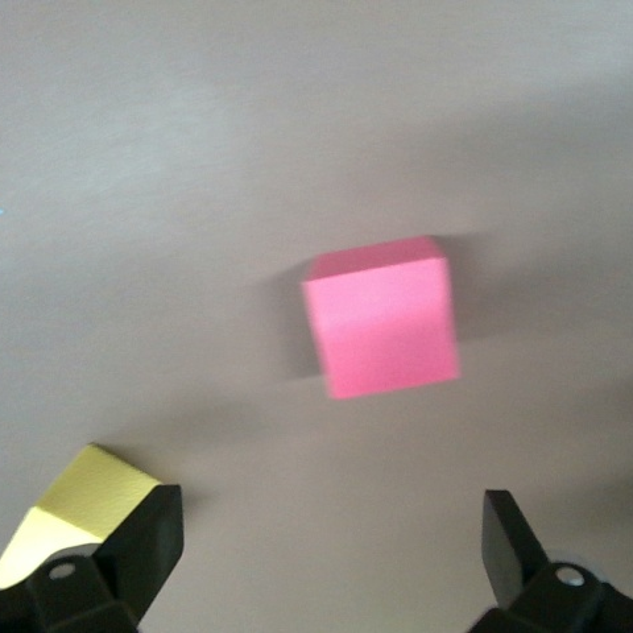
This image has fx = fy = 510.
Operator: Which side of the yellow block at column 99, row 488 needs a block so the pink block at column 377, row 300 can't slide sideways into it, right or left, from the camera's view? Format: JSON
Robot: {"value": "right"}
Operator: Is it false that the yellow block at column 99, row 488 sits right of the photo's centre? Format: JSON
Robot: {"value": "yes"}
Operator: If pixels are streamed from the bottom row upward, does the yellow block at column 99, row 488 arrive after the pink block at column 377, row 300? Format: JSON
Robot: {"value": "no"}
